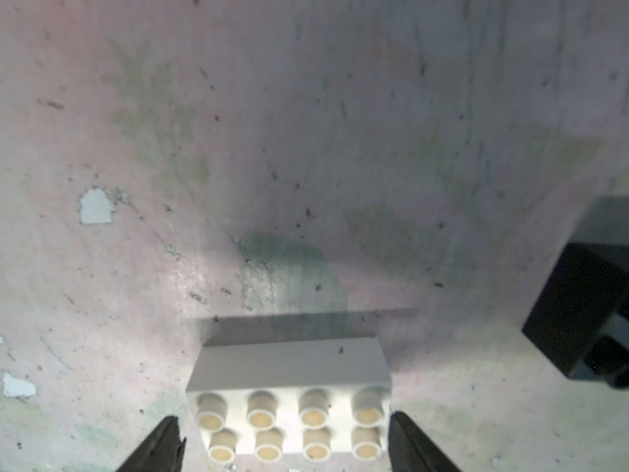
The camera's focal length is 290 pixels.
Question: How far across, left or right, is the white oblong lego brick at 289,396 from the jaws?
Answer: right 3 mm

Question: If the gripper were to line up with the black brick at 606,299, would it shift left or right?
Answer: right

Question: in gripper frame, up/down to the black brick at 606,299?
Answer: up 47 mm

